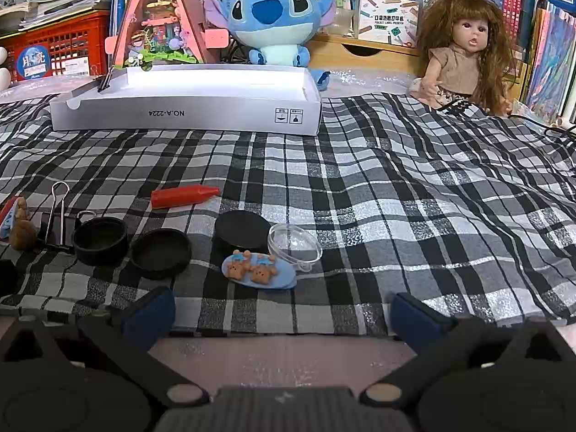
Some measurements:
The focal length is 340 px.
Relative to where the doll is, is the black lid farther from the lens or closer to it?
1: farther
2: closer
2
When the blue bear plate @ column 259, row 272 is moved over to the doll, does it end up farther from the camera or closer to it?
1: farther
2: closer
1
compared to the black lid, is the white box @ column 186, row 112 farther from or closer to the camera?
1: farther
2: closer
1
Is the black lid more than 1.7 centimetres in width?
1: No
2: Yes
2
